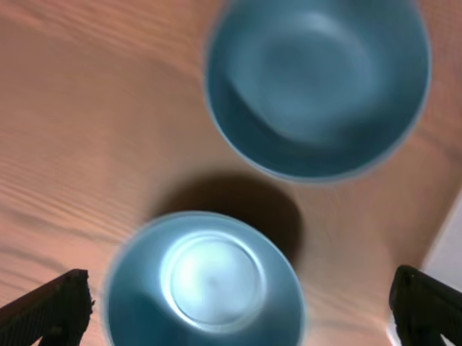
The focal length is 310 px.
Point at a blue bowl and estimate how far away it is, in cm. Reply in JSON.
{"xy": [319, 71], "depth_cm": 29.5}
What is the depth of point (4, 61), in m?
0.32
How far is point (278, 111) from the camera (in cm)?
30.1
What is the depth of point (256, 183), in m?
0.31
